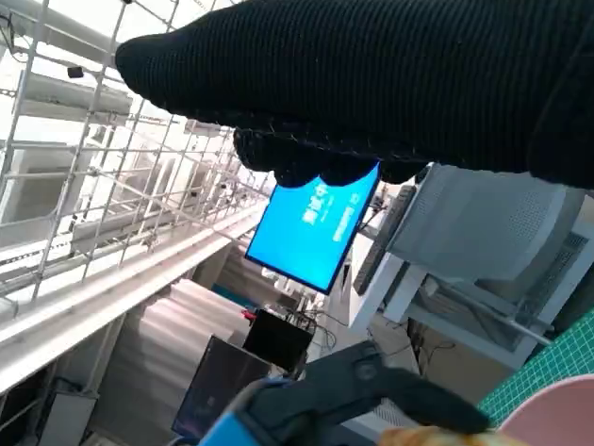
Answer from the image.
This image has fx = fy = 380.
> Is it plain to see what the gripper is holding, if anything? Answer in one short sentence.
No, the view is too blurry and cropped near the bottom edge to tell whether it's holding anything.
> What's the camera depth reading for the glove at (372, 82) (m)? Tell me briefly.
About 0.062 meters.
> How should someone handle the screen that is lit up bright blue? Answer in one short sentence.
Hold it by its edges and avoid pressing on the display.
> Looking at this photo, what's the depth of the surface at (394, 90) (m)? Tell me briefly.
0.061 meters from the camera.
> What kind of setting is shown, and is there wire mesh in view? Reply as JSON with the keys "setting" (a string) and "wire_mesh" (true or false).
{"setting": "indoor workspace", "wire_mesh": true}
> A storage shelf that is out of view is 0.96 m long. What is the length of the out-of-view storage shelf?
0.96 m
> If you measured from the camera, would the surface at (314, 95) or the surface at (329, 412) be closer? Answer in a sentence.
The surface at (314, 95) is in front.
